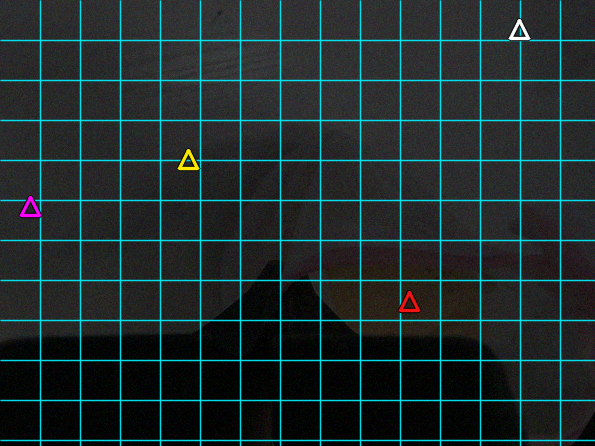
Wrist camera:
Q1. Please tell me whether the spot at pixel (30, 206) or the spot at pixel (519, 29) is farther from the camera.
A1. The spot at pixel (519, 29).

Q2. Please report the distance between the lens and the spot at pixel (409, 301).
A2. 20.8 cm.

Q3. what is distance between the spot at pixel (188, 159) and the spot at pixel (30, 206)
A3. 7.2 cm.

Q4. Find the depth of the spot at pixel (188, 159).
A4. 18.7 cm.

